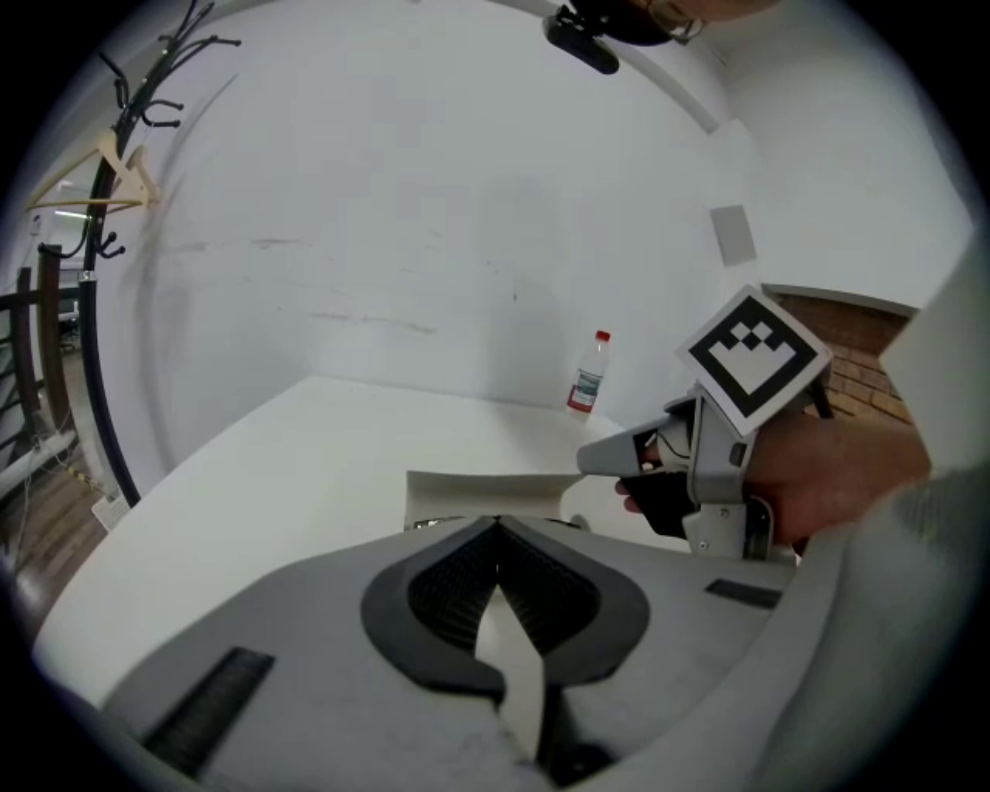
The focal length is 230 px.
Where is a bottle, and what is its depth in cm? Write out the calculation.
Pixel: (593, 364)
Edges: (578, 410), (603, 332)
Span in the image = √((603 − 578)² + (410 − 332)²) = 82 px
Actual span ≈ 19.3 cm
Distance = focal length × actual span ÷ span in the image = 230 × 19.3 ÷ 82 = 54.1 cm
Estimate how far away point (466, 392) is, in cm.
56.1
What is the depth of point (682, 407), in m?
0.119
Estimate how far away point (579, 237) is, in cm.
51.3
